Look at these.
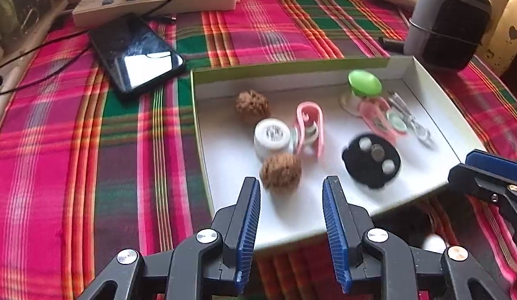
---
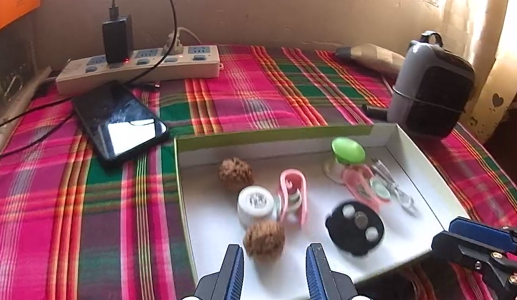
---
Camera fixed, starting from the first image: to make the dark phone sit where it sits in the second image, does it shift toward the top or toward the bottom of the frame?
toward the bottom
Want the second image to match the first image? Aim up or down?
down
